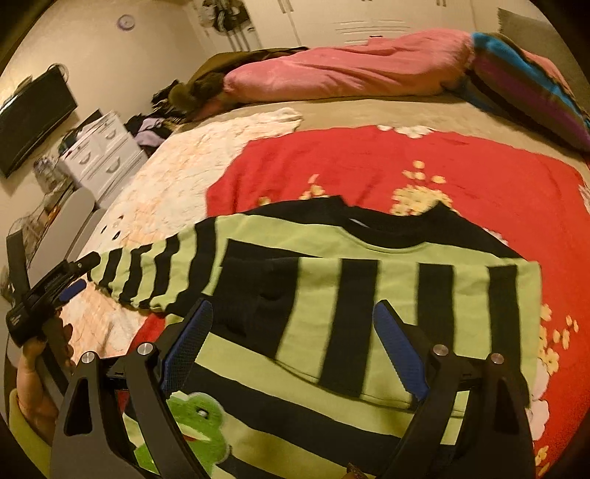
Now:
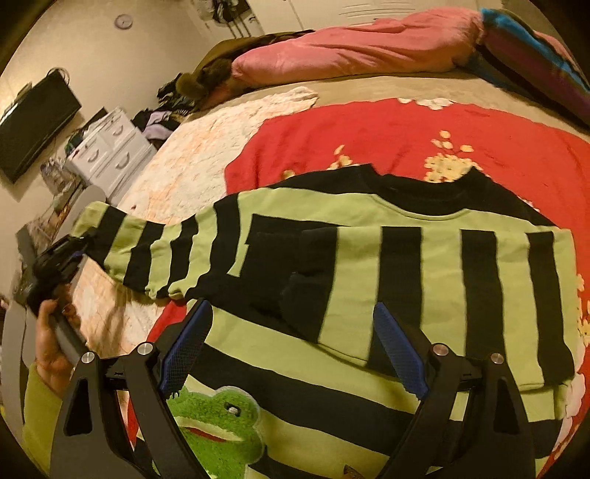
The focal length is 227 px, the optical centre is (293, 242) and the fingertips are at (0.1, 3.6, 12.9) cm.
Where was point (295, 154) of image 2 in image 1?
[272, 180]
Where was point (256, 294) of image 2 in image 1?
[226, 312]
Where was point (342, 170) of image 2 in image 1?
[310, 201]
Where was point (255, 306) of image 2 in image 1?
[224, 323]
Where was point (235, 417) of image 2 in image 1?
[204, 419]
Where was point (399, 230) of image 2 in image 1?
[357, 262]
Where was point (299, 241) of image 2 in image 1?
[265, 268]
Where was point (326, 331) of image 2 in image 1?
[284, 350]
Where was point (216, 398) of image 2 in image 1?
[188, 402]
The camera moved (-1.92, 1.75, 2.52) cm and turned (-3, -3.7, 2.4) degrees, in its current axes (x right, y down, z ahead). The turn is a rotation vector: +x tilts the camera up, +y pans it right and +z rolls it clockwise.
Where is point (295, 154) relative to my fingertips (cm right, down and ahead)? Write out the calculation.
Match in image 1: (272, 180)
Lens distortion: too large to triangulate
Depth: about 33.4 cm
Right of the camera: about 0.3 cm
Down from the camera: about -13.7 cm
From the fingertips = (right, down, depth) - fingertips = (0.3, -13.7, 33.4) - (0.1, 3.6, 12.9) = (0.2, -17.3, 20.5) cm
Is that point where the fingertips would close? no
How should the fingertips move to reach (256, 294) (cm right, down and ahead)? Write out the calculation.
Match in image 1: (226, 312)
Lens distortion: too large to triangulate
Depth: about 22.0 cm
Right of the camera: about -3.6 cm
Down from the camera: about 5.2 cm
From the fingertips = (right, down, depth) - fingertips = (-3.6, 5.2, 22.0) - (0.1, 3.6, 12.9) = (-3.7, 1.6, 9.1) cm
Is that point where the fingertips would close? no
